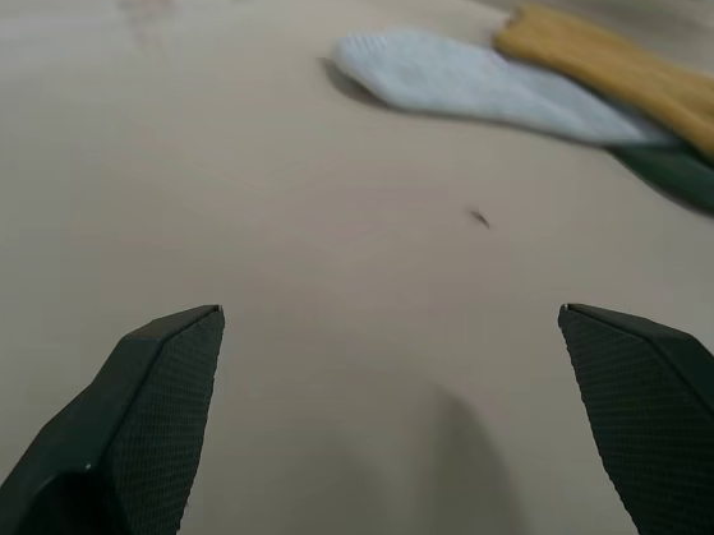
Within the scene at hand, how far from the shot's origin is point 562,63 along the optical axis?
0.256 metres

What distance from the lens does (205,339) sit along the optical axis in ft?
0.287

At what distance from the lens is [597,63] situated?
263mm

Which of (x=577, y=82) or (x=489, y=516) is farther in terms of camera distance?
(x=577, y=82)

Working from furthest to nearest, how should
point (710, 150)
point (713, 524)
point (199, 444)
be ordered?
point (710, 150) > point (199, 444) > point (713, 524)

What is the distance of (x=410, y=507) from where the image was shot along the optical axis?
0.095 m

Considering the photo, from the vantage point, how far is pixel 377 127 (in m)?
0.203

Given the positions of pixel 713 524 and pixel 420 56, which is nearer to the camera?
pixel 713 524

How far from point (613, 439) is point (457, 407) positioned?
3.7 cm

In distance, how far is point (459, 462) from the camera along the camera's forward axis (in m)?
0.105

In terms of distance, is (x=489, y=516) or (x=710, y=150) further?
(x=710, y=150)

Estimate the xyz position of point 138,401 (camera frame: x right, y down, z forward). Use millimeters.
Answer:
(-28, 17, 63)

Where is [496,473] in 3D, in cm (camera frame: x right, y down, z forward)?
(2.9, 4.3, 10.3)

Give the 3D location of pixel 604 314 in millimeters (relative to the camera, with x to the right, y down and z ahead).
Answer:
(44, 8, 90)

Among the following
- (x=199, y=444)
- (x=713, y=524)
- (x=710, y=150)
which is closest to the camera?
(x=713, y=524)

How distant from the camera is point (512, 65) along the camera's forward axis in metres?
0.263

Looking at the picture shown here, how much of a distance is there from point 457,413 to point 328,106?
141mm

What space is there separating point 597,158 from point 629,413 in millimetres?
171

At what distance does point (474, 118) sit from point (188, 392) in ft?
0.611

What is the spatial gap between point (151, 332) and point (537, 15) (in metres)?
0.324

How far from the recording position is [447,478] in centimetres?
10.2

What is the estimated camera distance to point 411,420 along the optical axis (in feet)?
0.359

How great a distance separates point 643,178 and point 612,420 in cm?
16.7
